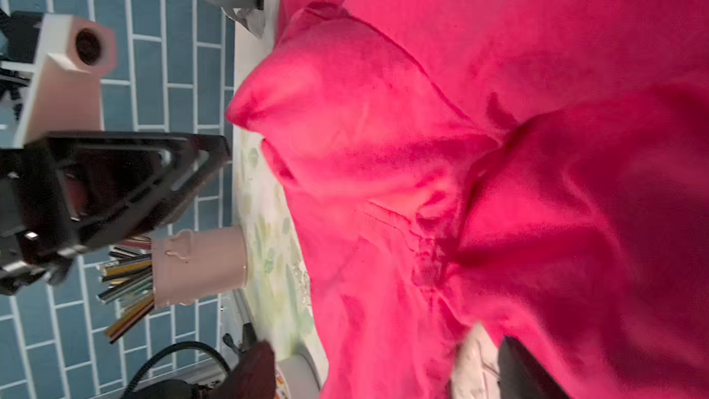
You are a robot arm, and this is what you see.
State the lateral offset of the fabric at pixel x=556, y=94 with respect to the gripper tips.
right by 0.053 m
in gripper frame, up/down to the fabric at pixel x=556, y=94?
up by 0.056 m
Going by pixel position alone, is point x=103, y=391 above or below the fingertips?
below
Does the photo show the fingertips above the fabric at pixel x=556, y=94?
no
